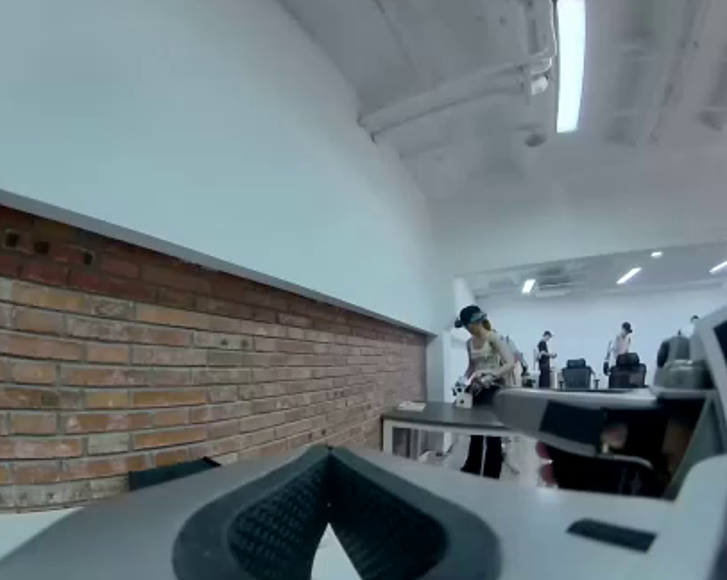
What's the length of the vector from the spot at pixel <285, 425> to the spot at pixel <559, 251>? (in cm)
roughly 332.8 cm

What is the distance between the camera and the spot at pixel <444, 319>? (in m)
roughly 3.178 m

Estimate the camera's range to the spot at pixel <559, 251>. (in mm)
roughly 2839 mm

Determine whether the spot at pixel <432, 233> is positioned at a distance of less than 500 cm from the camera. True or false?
true

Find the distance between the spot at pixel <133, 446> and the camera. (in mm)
roughly 489 mm

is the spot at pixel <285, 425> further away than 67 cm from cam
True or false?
true

